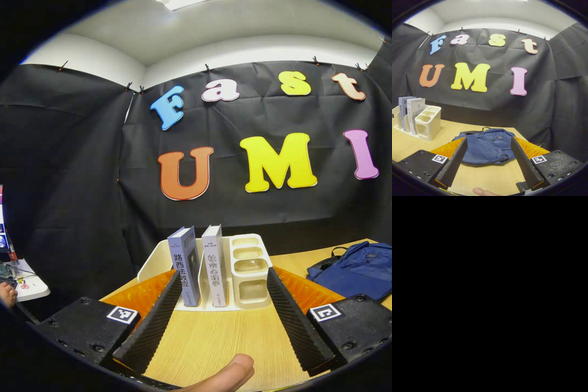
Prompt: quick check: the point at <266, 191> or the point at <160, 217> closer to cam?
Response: point at <266, 191>

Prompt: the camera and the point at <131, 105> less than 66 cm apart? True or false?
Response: False.

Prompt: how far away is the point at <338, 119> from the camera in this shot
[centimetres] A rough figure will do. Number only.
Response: 57

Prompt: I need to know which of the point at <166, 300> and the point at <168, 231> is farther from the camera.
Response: point at <168, 231>

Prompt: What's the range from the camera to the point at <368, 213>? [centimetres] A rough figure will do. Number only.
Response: 52

